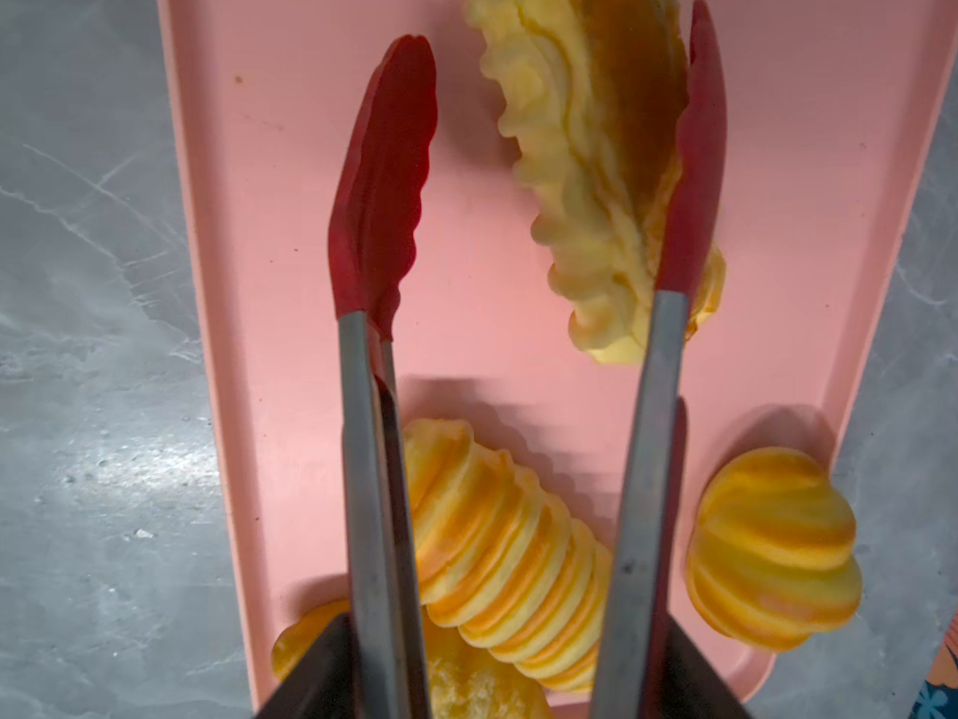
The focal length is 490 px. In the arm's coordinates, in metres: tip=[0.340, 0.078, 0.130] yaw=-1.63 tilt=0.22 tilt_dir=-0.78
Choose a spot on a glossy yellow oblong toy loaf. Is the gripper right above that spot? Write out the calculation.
Glossy yellow oblong toy loaf: at (575, 11)
Spot straight below the gripper: (452, 400)
Gap right in the picture: about 0.027 m
Gap up in the picture: about 0.114 m
Picture right, in the arm's axes = (cos(yaw), sin(yaw)) = (cos(-1.63), sin(-1.63)) = (-0.059, -0.998)
Picture up, in the arm's axes = (-sin(yaw), cos(yaw)) = (0.998, -0.059)
Move = gap right * picture right + gap up * picture up = 0.027 * (-0.059, -0.998) + 0.114 * (0.998, -0.059) = (0.112, -0.034) m
Goal = tip + move = (0.340, 0.078) + (0.112, -0.034) = (0.452, 0.044) m
Length of the move = sqrt(0.112^2 + (-0.034)^2) = 0.117 m
Lined up (within 0.02 m)? 0.117 >= 0.02, so no
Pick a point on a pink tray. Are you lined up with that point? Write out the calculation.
Pink tray: at (837, 14)
Spot straight below the gripper: (452, 400)
Gap right in the picture: about 0.144 m
Gap up in the picture: about 0.135 m
Picture right, in the arm's axes = (cos(yaw), sin(yaw)) = (cos(-1.63), sin(-1.63)) = (-0.059, -0.998)
Picture up, in the arm's axes = (-sin(yaw), cos(yaw)) = (0.998, -0.059)
Move = gap right * picture right + gap up * picture up = 0.144 * (-0.059, -0.998) + 0.135 * (0.998, -0.059) = (0.126, -0.152) m
Goal = tip + move = (0.340, 0.078) + (0.126, -0.152) = (0.466, -0.074) m
Length of the move = sqrt(0.126^2 + (-0.152)^2) = 0.197 m
Lined up (within 0.02 m)? 0.197 >= 0.02, so no
